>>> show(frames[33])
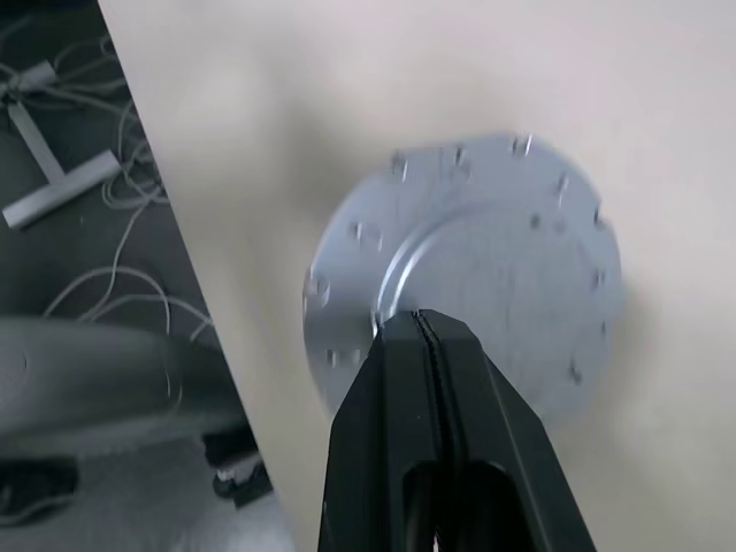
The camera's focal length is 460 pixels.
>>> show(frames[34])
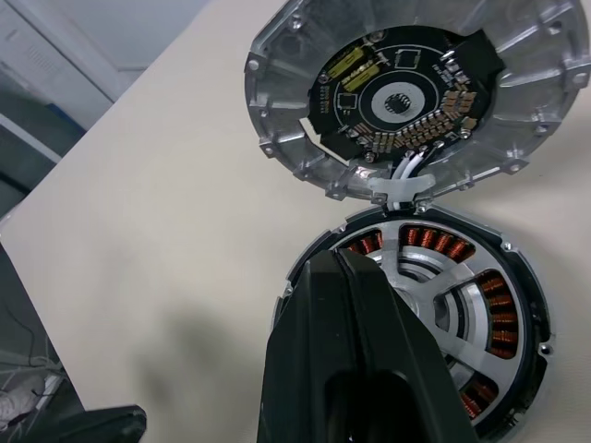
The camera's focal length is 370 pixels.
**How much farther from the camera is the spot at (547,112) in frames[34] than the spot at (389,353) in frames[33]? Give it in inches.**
1.1 inches

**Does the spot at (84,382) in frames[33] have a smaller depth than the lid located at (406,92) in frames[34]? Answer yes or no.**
no

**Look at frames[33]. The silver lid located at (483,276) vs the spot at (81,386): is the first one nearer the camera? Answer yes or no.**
yes

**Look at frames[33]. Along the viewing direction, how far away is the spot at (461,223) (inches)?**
4.3 inches

